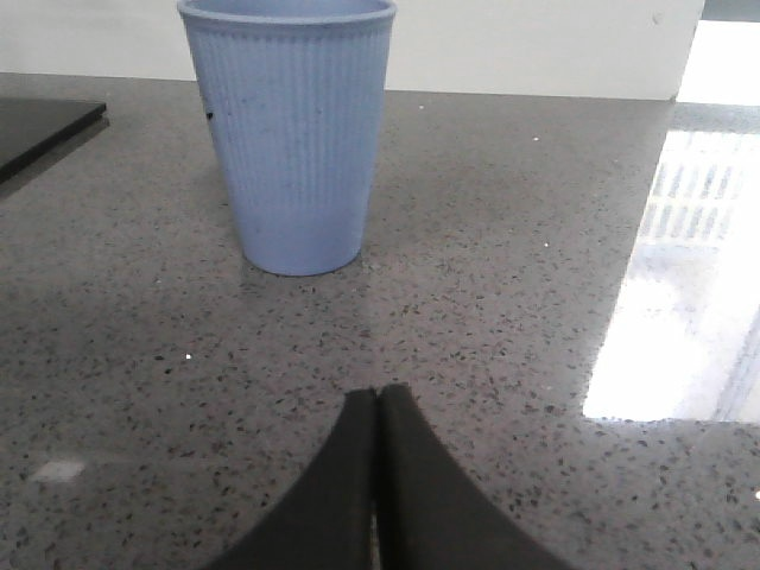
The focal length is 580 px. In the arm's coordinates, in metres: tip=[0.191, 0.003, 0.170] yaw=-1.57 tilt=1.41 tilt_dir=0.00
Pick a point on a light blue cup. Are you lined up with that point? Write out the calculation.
Light blue cup: at (287, 132)
Where the gripper would land if lowered vertically: below the picture
Offset right in the picture ≈ -0.032 m
Offset up in the picture ≈ 0.123 m
Picture right, in the arm's axes = (cos(yaw), sin(yaw)) = (cos(-1.57), sin(-1.57)) = (0.001, -1.000)
Picture up, in the arm's axes = (-sin(yaw), cos(yaw)) = (1.000, 0.001)
Move = offset right × picture right + offset up × picture up = -0.032 × (0.001, -1.000) + 0.123 × (1.000, 0.001) = (0.123, 0.032) m
New position = tip + move = (0.191, 0.003) + (0.123, 0.032) = (0.314, 0.035) m
Distance to move = √(0.123² + 0.032²) = 0.127 m
Lined up (within 0.02 m)? 0.127 ≥ 0.02, so no
